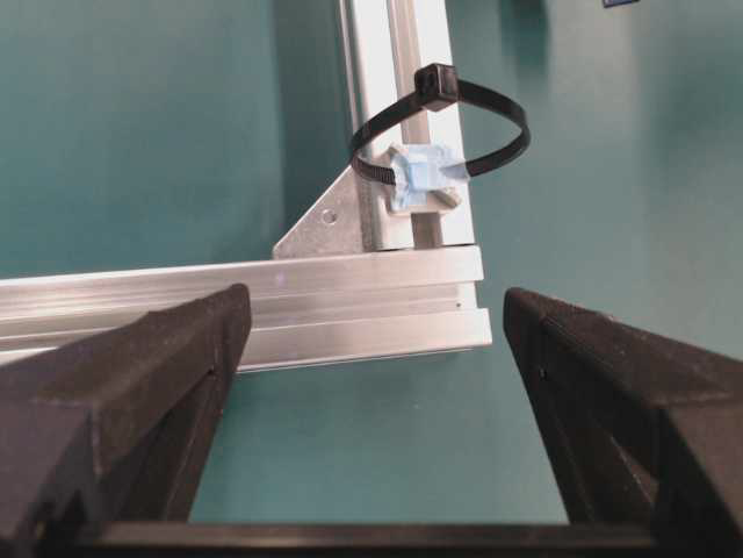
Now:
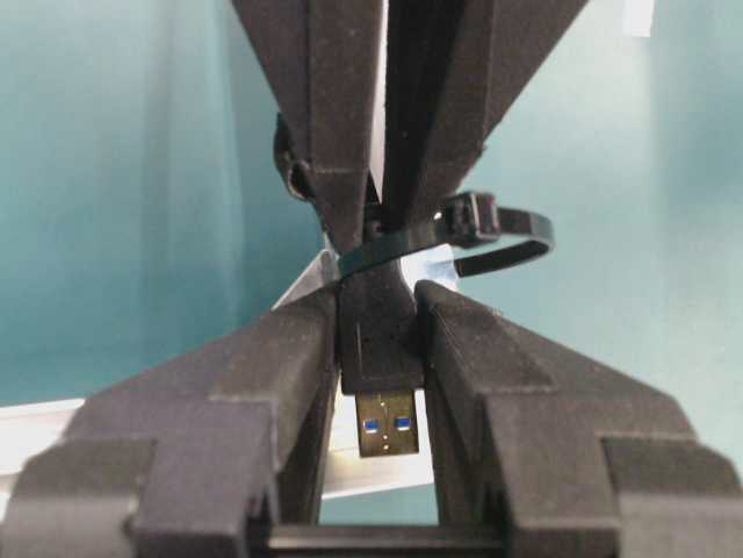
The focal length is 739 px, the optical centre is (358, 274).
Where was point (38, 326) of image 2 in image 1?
[116, 224]
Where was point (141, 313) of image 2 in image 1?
[202, 216]
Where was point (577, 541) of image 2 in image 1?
on the gripper
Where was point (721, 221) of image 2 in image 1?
[695, 159]
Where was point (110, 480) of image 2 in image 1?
on the gripper
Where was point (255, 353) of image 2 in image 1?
on the gripper
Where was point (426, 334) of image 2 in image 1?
moved
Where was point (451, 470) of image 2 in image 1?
on the gripper
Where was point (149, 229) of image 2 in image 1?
[209, 147]
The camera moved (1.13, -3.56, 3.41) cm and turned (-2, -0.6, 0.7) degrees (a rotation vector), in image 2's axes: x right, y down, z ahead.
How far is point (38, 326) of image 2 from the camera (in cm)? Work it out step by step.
In image 1: (116, 224)
Lens distortion: small
Corrected for the turn = (116, 224) rotated by (2, 0.6, -0.7) degrees = (123, 201)
Parallax in y = 201 − 326 = -125 px
Pixels from centre = 201 − 274 = -73 px
Depth = (focal length × move down − pixels from centre × move ahead) ÷ parallax = (739 × (-3.56) − (-73) × 3.41) ÷ (-125) = (-2630.84 − (-248.93)) ÷ (-125) = -2381.91 ÷ (-125) = 19.1 cm
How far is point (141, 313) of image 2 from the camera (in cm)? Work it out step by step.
In image 1: (202, 216)
Lens distortion: small
Corrected for the turn = (202, 216) rotated by (2, 0.6, -0.7) degrees = (209, 192)
Parallax in y = 192 − 313 = -121 px
Pixels from centre = 192 − 274 = -82 px
Depth = (focal length × move down − pixels from centre × move ahead) ÷ parallax = (739 × (-3.56) − (-82) × 3.41) ÷ (-121) = (-2630.84 − (-279.62)) ÷ (-121) = -2351.22 ÷ (-121) = 19.4 cm
